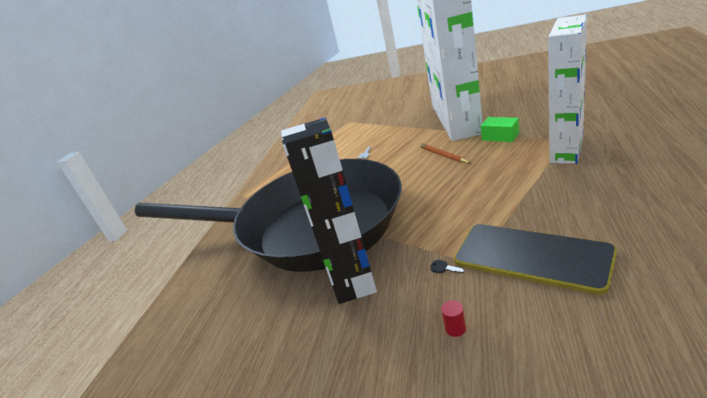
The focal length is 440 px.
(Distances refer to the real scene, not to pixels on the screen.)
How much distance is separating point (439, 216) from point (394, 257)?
0.09 metres

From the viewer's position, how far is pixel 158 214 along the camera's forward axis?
66.3 centimetres

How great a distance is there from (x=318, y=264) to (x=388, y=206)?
14.4 centimetres

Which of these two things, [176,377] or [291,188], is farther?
[291,188]

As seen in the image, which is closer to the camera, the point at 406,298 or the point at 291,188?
the point at 406,298

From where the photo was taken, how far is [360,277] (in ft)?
1.58

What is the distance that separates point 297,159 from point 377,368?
0.21 meters

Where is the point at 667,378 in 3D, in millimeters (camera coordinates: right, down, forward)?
(243, 139, 341)

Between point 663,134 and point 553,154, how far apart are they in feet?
0.53

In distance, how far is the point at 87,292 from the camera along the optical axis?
2233 mm

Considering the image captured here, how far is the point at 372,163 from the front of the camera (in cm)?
67.4

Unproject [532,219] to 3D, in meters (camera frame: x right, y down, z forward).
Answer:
(0.219, 0.025, 0.541)

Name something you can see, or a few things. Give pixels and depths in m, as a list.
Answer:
- pen [444,153]: 0.722 m
- cylinder [454,318]: 0.408 m
- box [566,88]: 0.570 m
- block [499,129]: 0.716 m

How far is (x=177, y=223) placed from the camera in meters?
2.63

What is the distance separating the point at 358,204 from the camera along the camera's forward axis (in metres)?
0.66

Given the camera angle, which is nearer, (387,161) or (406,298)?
(406,298)

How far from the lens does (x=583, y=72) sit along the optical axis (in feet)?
1.97

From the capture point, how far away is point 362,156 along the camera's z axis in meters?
0.80
